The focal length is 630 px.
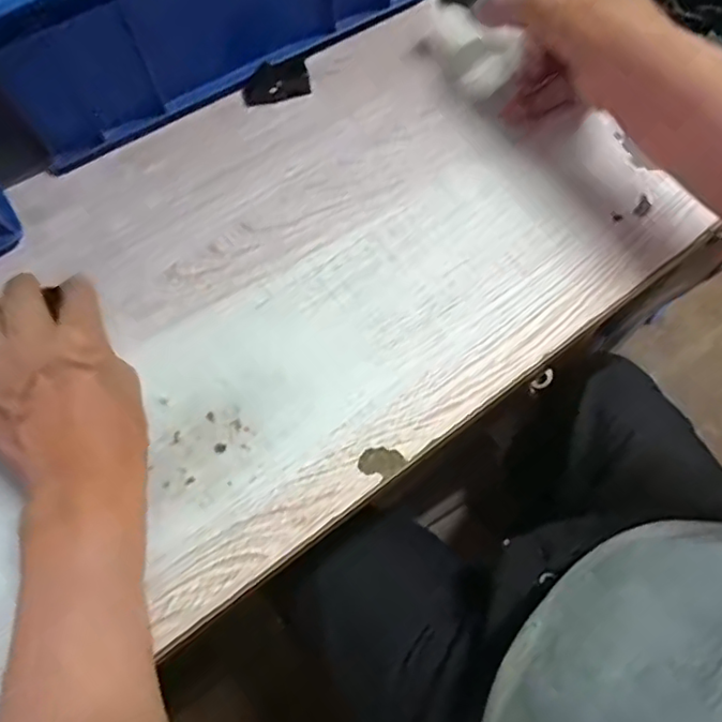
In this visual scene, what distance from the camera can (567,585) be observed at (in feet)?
1.32

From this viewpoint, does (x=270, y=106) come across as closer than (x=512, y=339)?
No

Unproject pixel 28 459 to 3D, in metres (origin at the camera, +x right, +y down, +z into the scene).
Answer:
(-0.173, 0.051, 0.326)

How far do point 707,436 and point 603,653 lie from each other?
916mm

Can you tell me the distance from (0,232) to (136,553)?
0.790 ft

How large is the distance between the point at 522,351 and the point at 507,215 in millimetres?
104

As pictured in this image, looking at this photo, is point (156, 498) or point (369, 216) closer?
point (156, 498)

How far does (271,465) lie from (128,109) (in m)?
0.28

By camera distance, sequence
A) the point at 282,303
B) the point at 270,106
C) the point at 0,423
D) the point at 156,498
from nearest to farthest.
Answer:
1. the point at 0,423
2. the point at 156,498
3. the point at 282,303
4. the point at 270,106

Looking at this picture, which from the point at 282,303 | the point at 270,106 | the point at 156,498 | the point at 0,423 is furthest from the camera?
the point at 270,106

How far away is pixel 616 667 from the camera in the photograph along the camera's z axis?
0.33 meters

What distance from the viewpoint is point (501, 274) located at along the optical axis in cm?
41.9

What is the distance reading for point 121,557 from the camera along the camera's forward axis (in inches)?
12.82

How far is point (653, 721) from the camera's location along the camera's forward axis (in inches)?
11.27

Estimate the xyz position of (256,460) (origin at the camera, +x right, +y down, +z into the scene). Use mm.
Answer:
(-63, 60, 379)

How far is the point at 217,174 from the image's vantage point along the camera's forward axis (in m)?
0.45

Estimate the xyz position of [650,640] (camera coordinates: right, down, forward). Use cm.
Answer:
(15.0, 14.4, 32.4)

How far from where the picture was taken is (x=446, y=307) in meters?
0.41

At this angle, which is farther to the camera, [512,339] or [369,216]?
[369,216]

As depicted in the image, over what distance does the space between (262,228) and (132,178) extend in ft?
0.34

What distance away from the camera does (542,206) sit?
44.0cm

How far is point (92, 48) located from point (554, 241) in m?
0.34

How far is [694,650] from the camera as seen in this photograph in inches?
11.65
